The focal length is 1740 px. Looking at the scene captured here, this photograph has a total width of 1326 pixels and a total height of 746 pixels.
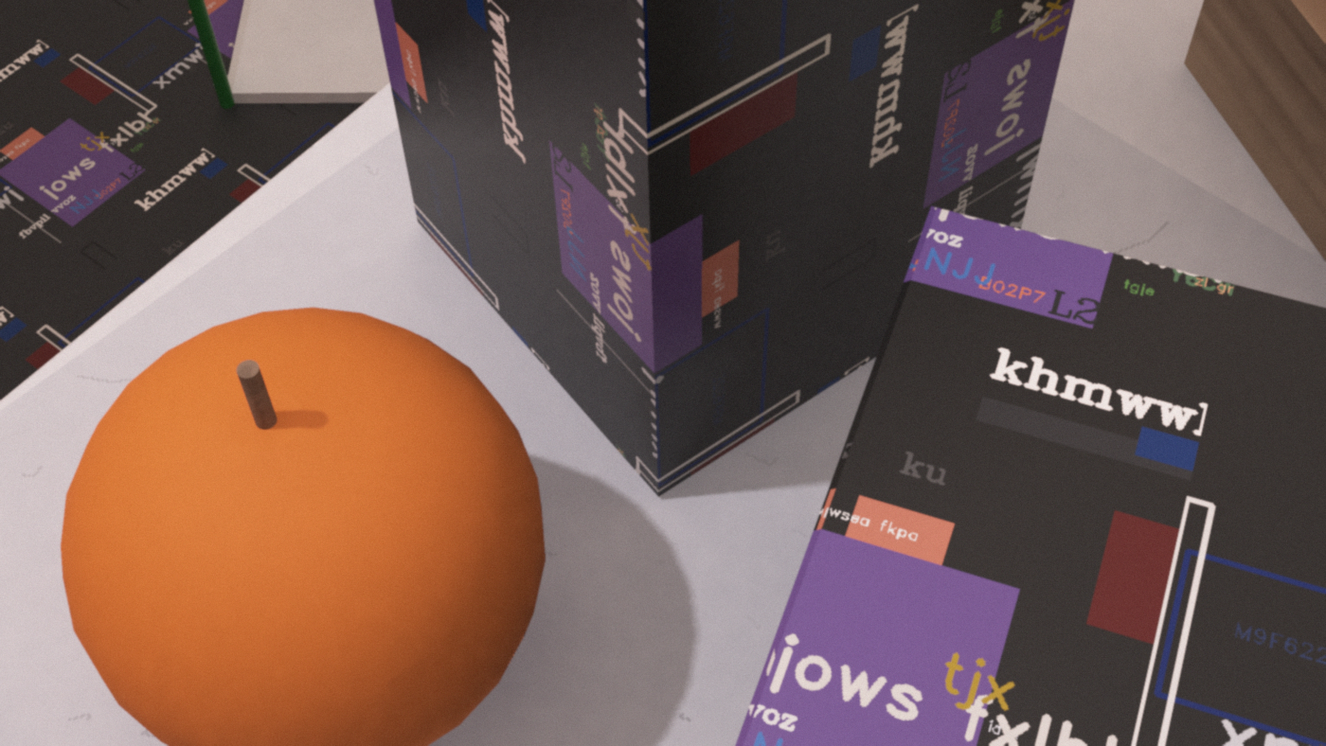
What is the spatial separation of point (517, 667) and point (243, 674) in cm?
5.4

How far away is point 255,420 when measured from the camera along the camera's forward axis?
0.20 meters

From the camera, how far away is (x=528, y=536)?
0.21 meters

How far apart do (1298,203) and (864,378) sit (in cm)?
8.0

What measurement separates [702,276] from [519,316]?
54 mm

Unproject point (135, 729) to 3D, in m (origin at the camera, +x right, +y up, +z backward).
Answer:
(-0.072, -0.049, -0.236)

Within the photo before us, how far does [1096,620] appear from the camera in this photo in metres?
0.17

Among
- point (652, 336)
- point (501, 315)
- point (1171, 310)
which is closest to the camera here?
point (1171, 310)

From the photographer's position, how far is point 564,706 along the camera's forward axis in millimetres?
237

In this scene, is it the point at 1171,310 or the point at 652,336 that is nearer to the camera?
the point at 1171,310

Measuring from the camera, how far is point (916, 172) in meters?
0.24

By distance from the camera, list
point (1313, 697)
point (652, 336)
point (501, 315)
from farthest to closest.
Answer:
point (501, 315)
point (652, 336)
point (1313, 697)

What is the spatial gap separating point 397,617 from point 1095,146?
15.9cm

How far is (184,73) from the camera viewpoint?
1.54 meters

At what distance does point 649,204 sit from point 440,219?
80 mm

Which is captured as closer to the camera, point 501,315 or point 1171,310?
point 1171,310

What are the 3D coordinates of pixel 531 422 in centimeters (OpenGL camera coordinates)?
(-2.0, -0.8, -26.5)

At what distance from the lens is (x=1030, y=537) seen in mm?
175

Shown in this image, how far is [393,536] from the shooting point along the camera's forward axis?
0.20 m

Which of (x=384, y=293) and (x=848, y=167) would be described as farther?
(x=384, y=293)

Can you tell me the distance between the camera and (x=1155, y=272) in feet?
0.64

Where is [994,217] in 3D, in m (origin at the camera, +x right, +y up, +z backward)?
(0.050, 0.024, -0.263)

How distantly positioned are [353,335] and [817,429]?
81mm
